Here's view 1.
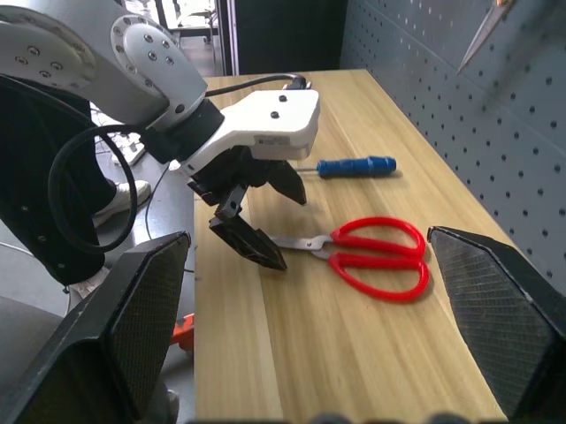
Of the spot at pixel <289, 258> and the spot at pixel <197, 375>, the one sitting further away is the spot at pixel <289, 258>.
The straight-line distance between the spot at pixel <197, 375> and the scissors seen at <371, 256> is 166 millimetres.
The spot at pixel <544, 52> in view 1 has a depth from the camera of 265 millimetres.
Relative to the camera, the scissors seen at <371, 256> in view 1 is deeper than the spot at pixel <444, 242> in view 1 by 200 millimetres.
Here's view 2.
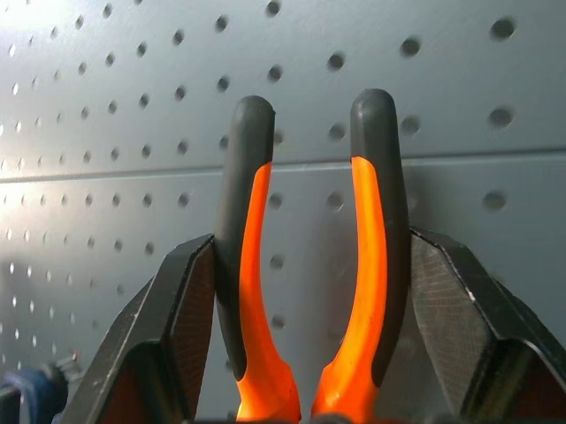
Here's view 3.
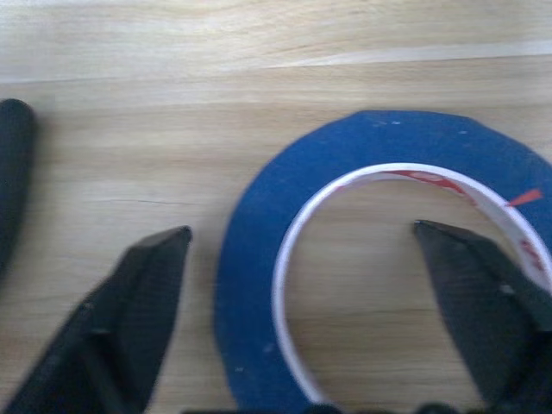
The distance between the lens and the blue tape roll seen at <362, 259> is 106 millimetres.
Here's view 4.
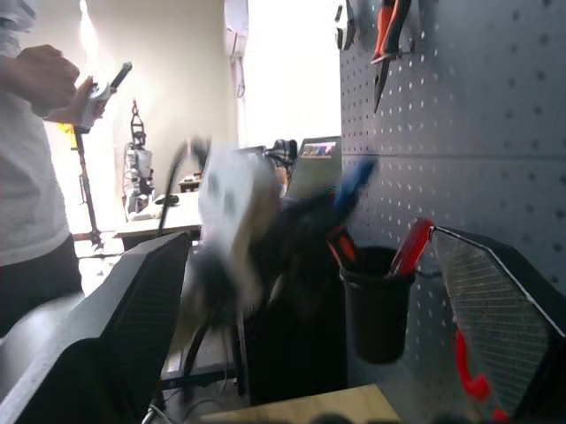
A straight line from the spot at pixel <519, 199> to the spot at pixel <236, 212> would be 219 millimetres long.
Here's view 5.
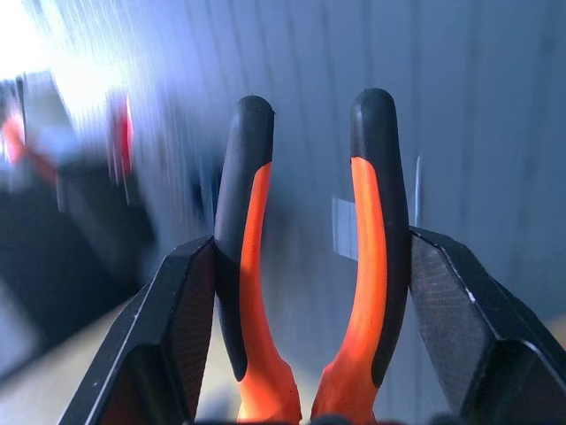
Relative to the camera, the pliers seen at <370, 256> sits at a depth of 89 millimetres.
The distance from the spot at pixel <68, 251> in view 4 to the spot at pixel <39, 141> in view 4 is 280 millimetres.
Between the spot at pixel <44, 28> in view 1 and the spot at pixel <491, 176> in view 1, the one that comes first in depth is the spot at pixel <44, 28> in view 1.
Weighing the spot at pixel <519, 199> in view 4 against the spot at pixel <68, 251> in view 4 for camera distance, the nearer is the spot at pixel <519, 199> in view 4.
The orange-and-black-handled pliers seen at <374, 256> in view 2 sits 84 millimetres from the camera.
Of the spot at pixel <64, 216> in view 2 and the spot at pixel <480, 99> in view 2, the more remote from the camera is the spot at pixel <64, 216> in view 2.
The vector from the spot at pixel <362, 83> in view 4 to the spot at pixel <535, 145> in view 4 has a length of 328 millimetres.
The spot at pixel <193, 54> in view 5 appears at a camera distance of 375 millimetres.
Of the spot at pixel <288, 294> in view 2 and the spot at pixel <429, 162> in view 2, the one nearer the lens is the spot at pixel <429, 162> in view 2.
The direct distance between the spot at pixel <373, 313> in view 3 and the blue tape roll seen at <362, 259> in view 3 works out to 16 millimetres.
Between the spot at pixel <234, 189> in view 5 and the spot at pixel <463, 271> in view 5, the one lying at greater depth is the spot at pixel <234, 189> in view 5.
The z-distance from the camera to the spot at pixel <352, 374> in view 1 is 237 millimetres.
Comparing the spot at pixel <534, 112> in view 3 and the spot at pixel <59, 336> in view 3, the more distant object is the spot at pixel <534, 112> in view 3.
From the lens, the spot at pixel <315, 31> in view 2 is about 132 millimetres away.
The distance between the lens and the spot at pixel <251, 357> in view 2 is 85 millimetres.
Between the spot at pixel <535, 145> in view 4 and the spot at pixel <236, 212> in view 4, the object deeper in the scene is the spot at pixel <535, 145> in view 4.
